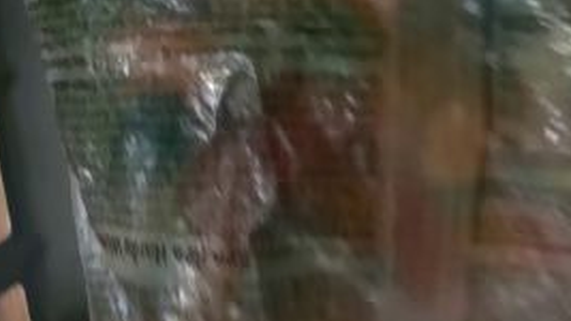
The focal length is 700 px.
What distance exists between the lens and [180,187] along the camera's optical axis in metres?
0.105

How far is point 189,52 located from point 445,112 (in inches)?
1.48

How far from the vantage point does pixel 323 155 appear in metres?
0.098

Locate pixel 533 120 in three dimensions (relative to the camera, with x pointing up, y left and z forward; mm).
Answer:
(6, -37, 99)

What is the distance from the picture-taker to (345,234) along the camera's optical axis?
0.100 meters

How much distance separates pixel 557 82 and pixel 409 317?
0.041 metres

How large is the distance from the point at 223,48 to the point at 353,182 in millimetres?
26

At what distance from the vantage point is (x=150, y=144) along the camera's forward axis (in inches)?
4.20

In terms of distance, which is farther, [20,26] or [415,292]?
[20,26]

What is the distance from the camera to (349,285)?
0.100 m

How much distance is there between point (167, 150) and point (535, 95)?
5.5cm

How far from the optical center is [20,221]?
14.5cm

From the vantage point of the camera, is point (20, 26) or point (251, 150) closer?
point (251, 150)

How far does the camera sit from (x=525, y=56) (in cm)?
9.8

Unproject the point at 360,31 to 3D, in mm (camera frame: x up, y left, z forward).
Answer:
(18, -11, 96)

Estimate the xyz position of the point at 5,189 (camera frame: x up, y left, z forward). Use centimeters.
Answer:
(-0.5, 5.1, 14.0)

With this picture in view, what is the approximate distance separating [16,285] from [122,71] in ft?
0.196

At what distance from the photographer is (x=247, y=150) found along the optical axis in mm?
100

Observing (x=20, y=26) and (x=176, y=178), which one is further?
(x=20, y=26)

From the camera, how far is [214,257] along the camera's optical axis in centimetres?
10.3

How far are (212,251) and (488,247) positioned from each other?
41 mm
